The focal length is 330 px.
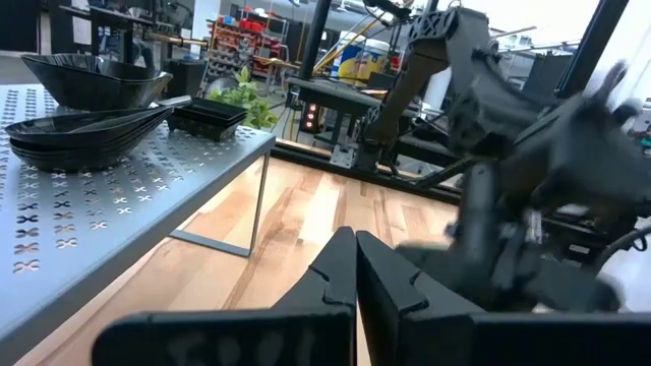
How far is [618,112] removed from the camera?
0.221m

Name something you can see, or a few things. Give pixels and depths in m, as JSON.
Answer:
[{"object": "shelf", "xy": [93, 203], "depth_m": 0.159}, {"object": "black plates", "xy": [85, 132], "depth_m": 0.183}]

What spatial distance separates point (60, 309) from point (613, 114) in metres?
0.318

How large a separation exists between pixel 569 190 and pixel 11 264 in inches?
11.42

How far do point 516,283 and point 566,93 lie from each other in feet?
2.066

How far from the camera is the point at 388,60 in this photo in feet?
4.298

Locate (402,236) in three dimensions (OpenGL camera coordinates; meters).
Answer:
(0.125, -0.085, -0.558)

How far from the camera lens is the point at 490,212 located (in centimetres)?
26.3

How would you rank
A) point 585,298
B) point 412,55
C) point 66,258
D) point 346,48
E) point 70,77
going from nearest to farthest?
point 66,258 → point 585,298 → point 70,77 → point 412,55 → point 346,48

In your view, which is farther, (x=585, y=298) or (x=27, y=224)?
(x=585, y=298)

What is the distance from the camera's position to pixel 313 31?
1.149m

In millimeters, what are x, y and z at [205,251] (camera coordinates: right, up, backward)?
(-150, -80, -402)

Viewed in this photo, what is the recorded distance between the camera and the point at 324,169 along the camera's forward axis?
76.6cm

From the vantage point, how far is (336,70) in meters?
1.403

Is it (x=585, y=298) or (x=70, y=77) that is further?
(x=70, y=77)

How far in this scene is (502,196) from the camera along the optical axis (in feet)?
0.877

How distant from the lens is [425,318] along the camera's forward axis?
5.4cm

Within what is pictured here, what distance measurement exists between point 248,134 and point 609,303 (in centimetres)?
31.1
